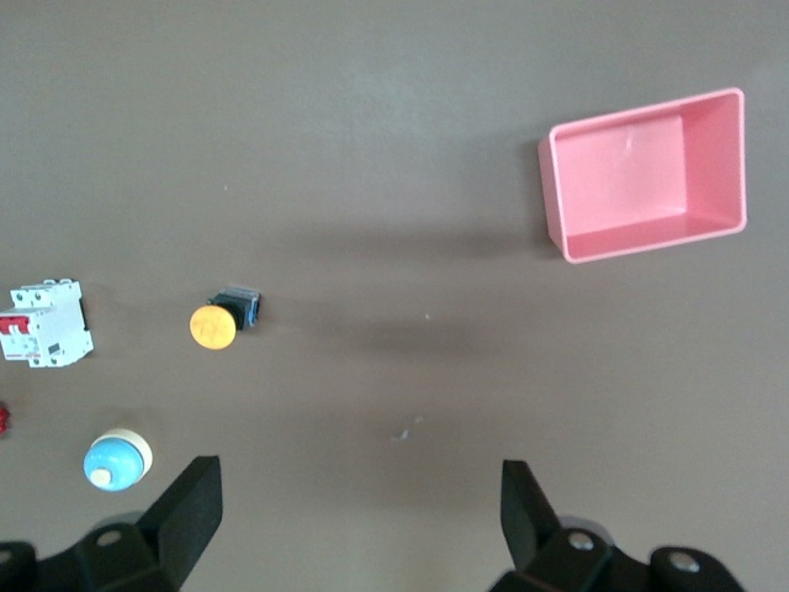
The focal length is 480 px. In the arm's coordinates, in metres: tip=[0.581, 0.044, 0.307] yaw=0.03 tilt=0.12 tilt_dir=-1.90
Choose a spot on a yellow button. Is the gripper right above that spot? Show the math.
Yellow button: at (212, 326)
Going straight down, the gripper lands at: (396, 286)
Error right in the image: about -0.155 m
Error up in the image: about -0.018 m
Image right, in the arm's axes = (cos(yaw), sin(yaw)) = (cos(0.03), sin(0.03)) = (1.000, 0.030)
Image up, in the arm's axes = (-sin(yaw), cos(yaw)) = (-0.030, 1.000)
Move = error right * image right + error up * image up = -0.155 * (1.000, 0.030) + (-0.018) * (-0.030, 1.000) = (-0.154, -0.023) m
New position = tip + move = (0.581, 0.044) + (-0.154, -0.023) = (0.427, 0.021) m
Distance to move = sqrt((-0.154)^2 + (-0.023)^2) = 0.156 m
Lined up (within 0.02 m)? 0.156 >= 0.02, so no
